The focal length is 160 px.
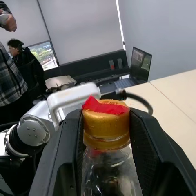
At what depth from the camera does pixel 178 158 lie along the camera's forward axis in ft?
0.204

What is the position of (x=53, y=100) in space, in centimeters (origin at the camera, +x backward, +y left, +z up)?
(-14.1, 4.0, -0.2)

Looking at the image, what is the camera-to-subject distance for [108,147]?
91 millimetres

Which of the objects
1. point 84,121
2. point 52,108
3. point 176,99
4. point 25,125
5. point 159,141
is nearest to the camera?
point 159,141

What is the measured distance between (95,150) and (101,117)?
2.6 cm

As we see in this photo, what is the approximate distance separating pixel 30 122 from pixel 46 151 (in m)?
0.213

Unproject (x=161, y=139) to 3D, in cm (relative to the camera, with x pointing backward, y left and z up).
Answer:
(-6.7, -2.6, -1.7)

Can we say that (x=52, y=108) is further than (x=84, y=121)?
Yes

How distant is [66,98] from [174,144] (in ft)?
0.317

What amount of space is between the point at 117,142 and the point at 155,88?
57.4cm

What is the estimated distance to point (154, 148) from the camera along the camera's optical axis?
64 millimetres

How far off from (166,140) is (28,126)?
241mm

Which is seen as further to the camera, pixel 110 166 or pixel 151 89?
pixel 151 89

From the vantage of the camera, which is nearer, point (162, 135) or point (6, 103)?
point (162, 135)

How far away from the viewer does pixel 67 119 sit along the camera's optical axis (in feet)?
0.260

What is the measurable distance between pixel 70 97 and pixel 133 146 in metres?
0.074

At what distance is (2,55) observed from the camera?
796mm

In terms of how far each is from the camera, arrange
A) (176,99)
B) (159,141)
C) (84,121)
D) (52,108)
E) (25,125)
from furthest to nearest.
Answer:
(176,99), (25,125), (52,108), (84,121), (159,141)

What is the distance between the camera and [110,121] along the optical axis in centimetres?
8.6

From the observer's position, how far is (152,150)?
64 millimetres

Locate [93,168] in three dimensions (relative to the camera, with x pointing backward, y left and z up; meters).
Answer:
(-0.108, 0.003, -0.048)

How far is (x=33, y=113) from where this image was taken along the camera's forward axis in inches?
10.26

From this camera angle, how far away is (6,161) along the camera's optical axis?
0.278 metres
